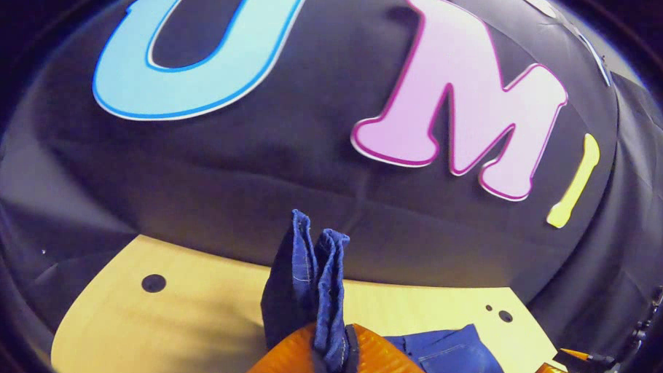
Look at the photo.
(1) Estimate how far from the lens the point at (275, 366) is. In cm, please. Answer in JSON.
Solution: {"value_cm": 7.0}
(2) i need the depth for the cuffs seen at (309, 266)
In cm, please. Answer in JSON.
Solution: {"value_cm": 12.9}
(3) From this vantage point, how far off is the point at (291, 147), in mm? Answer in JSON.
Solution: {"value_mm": 277}
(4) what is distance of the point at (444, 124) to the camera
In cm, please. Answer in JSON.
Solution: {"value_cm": 25.9}
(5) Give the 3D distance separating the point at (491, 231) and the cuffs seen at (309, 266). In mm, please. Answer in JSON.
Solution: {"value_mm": 395}
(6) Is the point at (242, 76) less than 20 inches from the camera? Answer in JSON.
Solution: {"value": true}
